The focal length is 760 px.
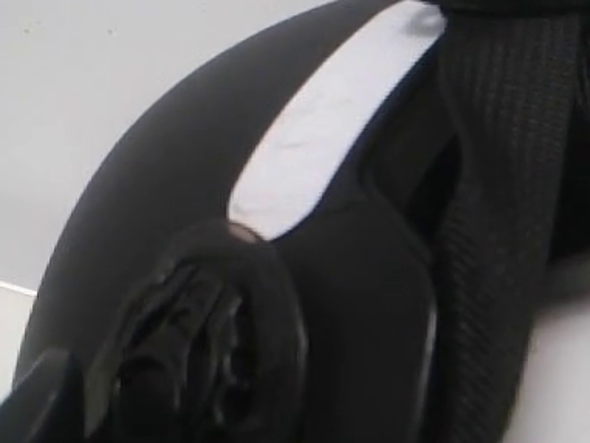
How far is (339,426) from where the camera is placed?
8.8 cm

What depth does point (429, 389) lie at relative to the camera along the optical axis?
8.8 cm

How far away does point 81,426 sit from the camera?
10.2 centimetres

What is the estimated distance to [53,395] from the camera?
0.10 metres

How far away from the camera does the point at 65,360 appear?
109 millimetres

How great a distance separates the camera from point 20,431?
0.09 meters
